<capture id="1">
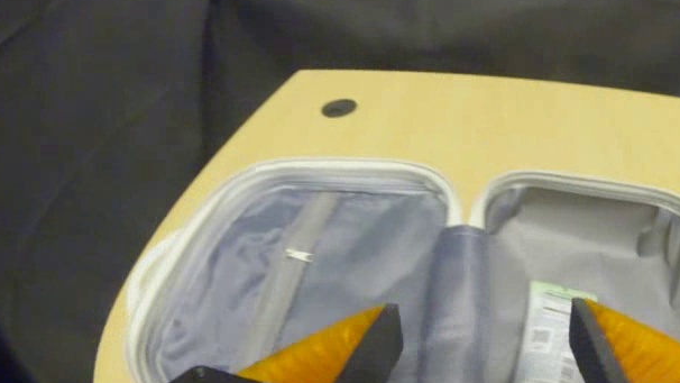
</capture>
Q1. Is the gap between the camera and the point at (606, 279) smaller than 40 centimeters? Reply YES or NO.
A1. YES

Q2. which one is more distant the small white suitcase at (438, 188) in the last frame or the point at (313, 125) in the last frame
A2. The point at (313, 125) in the last frame is more distant.

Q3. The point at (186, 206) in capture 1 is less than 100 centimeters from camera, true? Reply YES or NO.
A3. YES

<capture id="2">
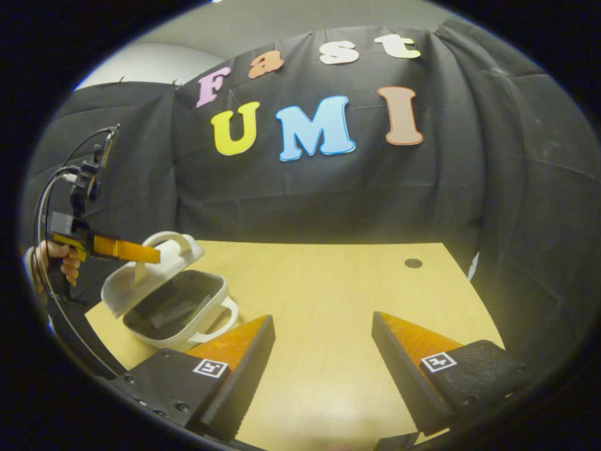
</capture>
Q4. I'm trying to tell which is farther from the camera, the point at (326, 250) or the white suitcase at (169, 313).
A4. I think the point at (326, 250).

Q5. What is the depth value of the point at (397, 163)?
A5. Close to 67.8 centimeters.

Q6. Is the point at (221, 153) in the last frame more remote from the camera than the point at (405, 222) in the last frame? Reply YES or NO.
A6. YES

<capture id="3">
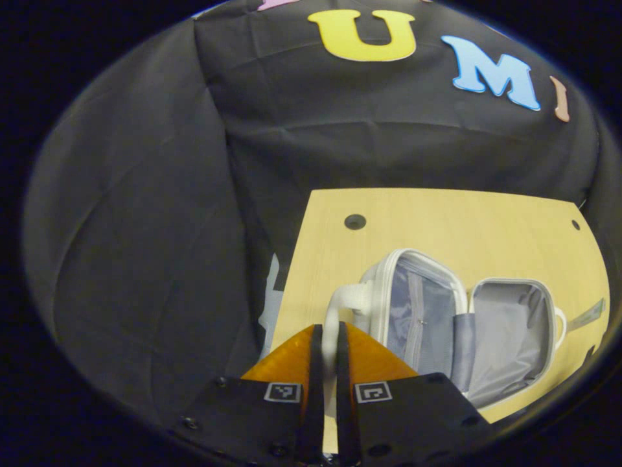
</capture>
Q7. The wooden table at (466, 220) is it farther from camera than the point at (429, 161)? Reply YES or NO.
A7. NO

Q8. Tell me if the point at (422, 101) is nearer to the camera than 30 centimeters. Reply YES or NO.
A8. NO

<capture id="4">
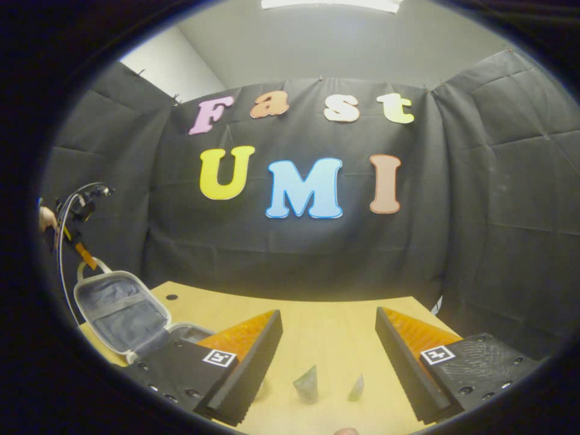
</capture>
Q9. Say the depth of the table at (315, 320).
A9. Approximately 56.2 centimeters.

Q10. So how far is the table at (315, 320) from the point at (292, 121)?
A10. roughly 103.3 centimeters

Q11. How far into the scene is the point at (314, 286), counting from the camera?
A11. I'd estimate 81.9 centimeters.

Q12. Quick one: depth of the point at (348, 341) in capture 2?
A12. It's roughly 31.0 centimeters from the lens.

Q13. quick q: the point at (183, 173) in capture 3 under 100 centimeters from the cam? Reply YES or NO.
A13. YES

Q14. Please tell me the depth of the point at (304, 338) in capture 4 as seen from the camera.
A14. Looks like 46.4 centimeters.

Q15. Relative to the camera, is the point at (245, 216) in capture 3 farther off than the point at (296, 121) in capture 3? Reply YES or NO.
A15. YES

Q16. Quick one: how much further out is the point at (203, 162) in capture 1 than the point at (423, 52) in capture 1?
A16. Approximately 34.2 centimeters.

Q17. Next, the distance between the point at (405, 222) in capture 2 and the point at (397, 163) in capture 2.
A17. My estimate is 27.1 centimeters.

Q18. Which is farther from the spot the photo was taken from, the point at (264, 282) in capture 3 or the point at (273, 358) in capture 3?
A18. The point at (264, 282) in capture 3 is more distant.

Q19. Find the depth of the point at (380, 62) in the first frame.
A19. The depth is 91.9 centimeters.

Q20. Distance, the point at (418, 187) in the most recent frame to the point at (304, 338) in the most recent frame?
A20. About 84.8 centimeters apart.

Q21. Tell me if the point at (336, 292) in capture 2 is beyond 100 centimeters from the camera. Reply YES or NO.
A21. NO

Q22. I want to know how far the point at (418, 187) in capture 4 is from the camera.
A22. 74.2 centimeters from the camera.

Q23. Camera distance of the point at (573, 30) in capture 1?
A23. Somewhere near 64.4 centimeters.

